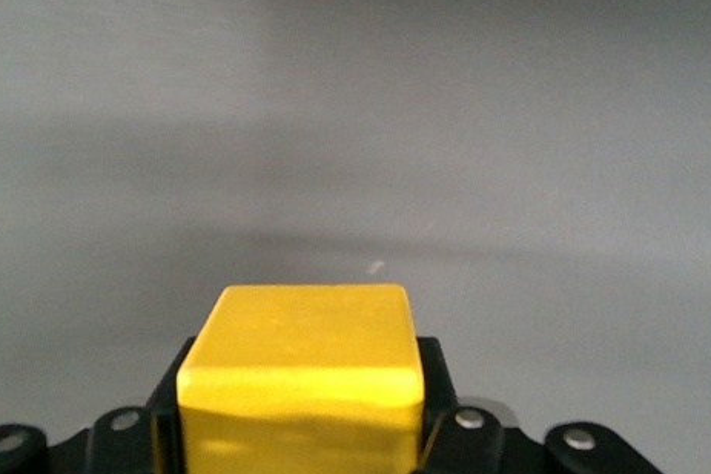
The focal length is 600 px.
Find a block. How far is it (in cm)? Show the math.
Location: (301, 379)
Edge pixels: (178, 408), (424, 408)
Apparent size = 424 − 178 = 246 px
True size ≈ 4.8 cm
Depth = focal length × true size ÷ apparent size = 600 × 4.8 ÷ 246 = 11.7 cm
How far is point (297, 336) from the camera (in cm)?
12.9
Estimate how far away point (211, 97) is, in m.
0.270
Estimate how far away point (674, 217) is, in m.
0.272
